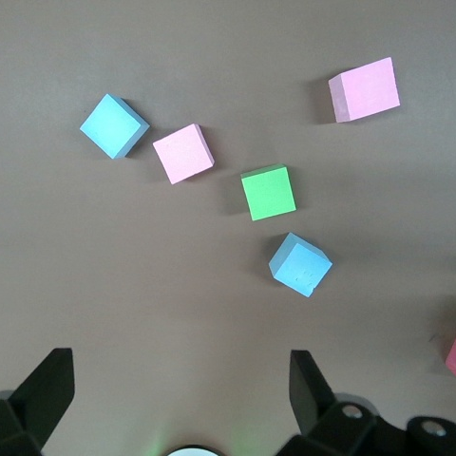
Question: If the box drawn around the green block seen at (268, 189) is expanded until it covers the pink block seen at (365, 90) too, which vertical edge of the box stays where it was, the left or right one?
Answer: Left

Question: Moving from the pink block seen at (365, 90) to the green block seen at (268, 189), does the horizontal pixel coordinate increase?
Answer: No

